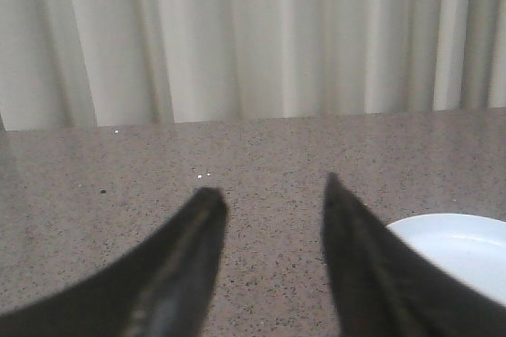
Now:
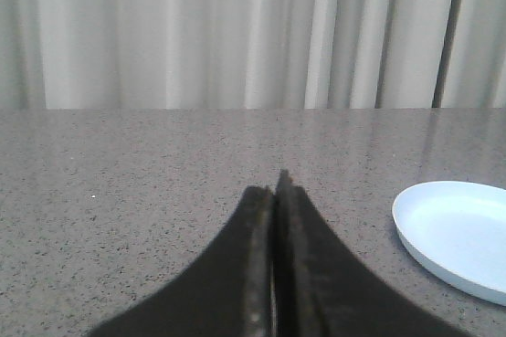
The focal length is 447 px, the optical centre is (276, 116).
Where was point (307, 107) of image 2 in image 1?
[436, 108]
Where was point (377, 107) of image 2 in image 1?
out of view
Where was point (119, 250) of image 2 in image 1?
[247, 286]
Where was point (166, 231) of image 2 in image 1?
[293, 265]
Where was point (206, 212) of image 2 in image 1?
hidden
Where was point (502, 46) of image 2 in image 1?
out of view
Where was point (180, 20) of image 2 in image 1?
[294, 27]
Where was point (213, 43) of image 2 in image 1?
[329, 47]
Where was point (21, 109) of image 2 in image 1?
[153, 123]
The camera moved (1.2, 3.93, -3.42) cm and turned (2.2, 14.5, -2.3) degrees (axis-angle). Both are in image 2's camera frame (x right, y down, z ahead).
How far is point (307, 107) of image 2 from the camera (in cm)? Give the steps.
In image 1: (436, 108)
Lens distortion: small
Corrected for the turn = (436, 108) rotated by (-2.2, -14.5, 2.3) degrees = (317, 129)
Disparity in y = 129 − 107 = 22 px
Pixels from centre = 129 − 116 = 13 px
Depth = (focal length × move down − pixels from centre × move ahead) ÷ disparity = (447 × 3.93 − 13 × (-3.42)) ÷ 22 = (1756.71 − (-44.46)) ÷ 22 = 1801.17 ÷ 22 = 81.9 cm
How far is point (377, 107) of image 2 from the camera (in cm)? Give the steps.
In image 1: out of view, so can't triangulate
Depth ≈ 86.0 cm
